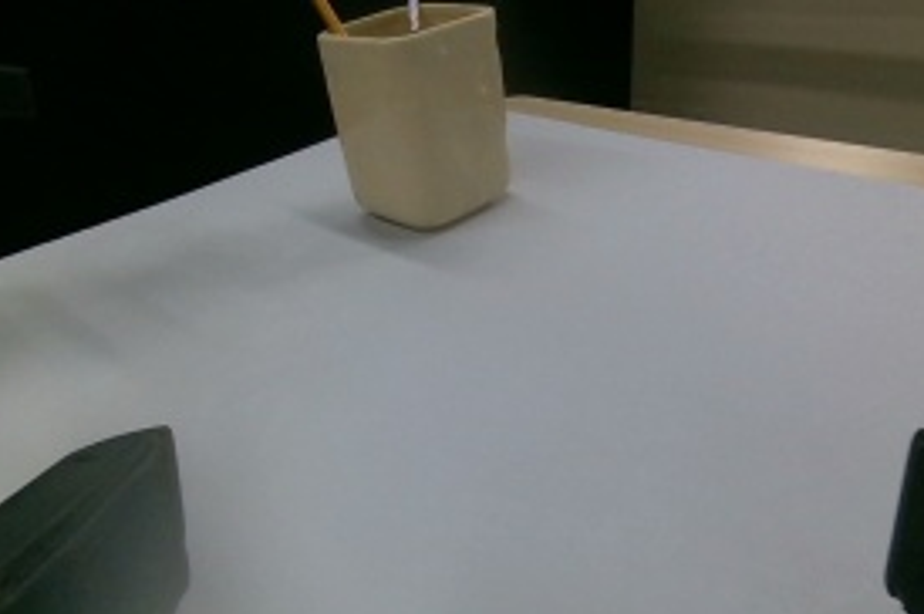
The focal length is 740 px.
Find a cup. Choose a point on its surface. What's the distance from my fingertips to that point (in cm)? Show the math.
Where the fingertips would meet: at (525, 446), depth ≈ 11.2 cm
Cup: at (416, 113), depth ≈ 39.5 cm
Forward = object depth - fingertip depth = 39.5 - 11.2 = 28.3 cm
Right of the fingertips ≈ -3.6 cm
Down from the fingertips ≈ -16.3 cm
Total distance = sqrt(forward^2 + right^2 + down^2) = sqrt(28.3^2 + (-3.6)^2 + (-16.3)^2) = 32.9 cm
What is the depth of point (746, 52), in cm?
144.9
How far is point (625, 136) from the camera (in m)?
0.53
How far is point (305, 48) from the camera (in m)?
0.93
